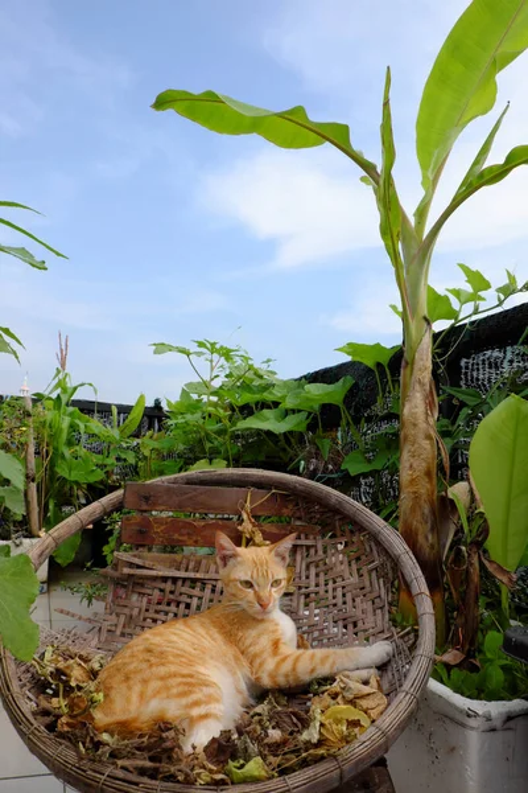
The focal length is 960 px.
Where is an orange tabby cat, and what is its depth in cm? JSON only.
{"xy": [221, 654], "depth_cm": 158.1}
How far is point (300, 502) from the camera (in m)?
1.860
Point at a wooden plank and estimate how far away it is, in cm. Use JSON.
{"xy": [196, 530], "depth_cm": 183.5}
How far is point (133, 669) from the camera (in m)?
1.496
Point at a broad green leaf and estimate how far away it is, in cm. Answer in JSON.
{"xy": [263, 124], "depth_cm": 187.5}
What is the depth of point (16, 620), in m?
1.164
